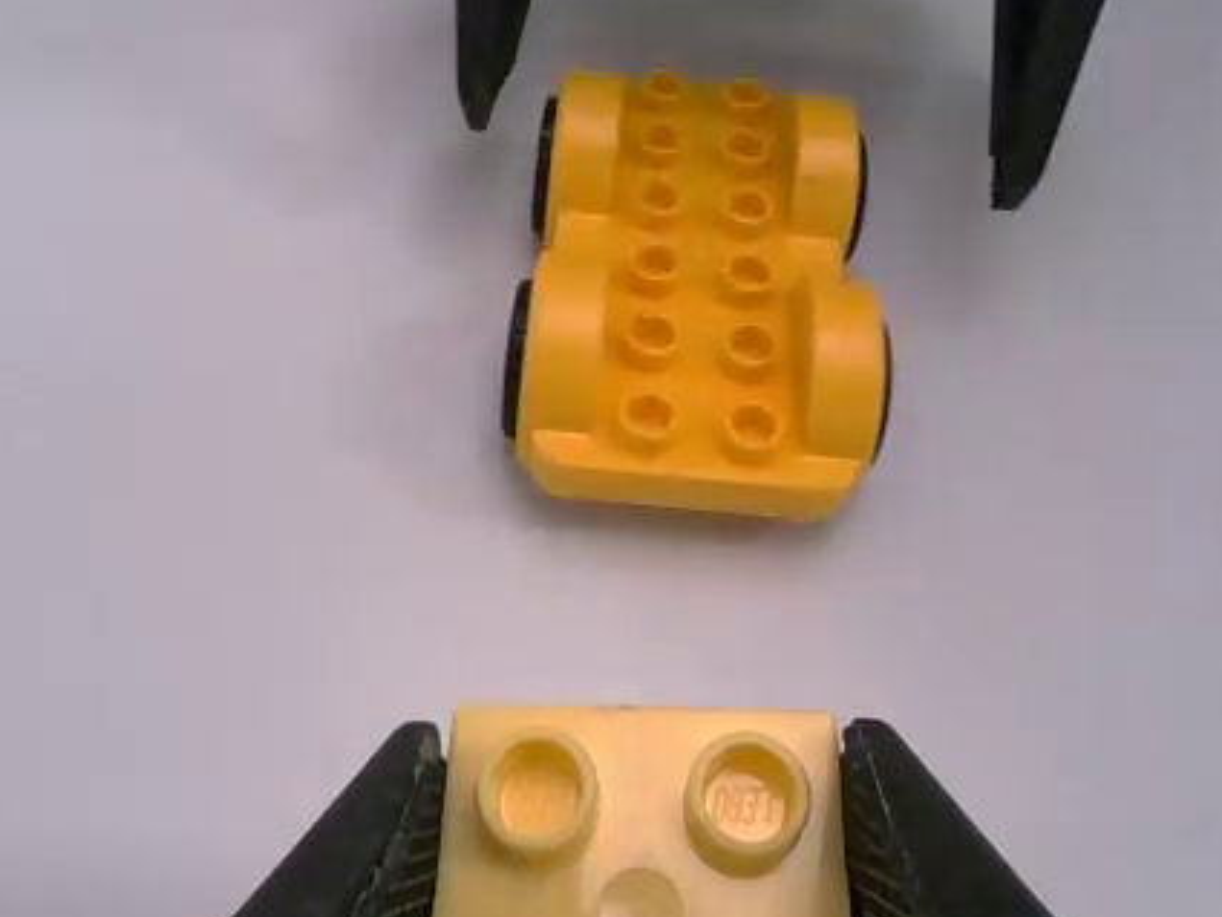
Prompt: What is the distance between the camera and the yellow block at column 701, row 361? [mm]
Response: Depth: 183 millimeters.

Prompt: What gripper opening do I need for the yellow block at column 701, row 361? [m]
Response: Close to 0.05 meters.

